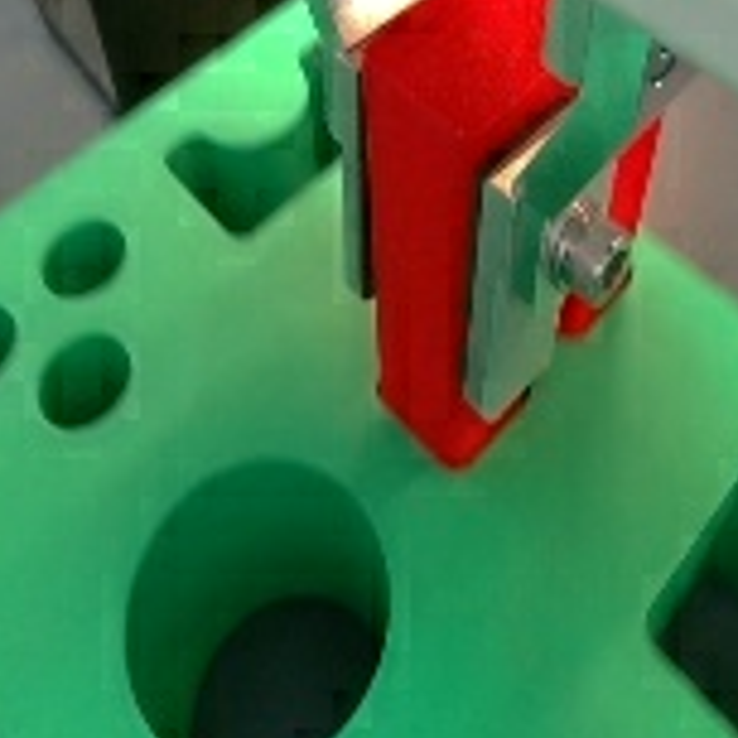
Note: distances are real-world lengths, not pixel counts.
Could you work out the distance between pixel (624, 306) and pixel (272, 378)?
84mm
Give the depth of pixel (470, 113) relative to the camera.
117mm
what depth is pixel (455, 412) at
152mm
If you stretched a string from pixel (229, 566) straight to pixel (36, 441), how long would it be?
48mm
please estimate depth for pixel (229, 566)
181mm
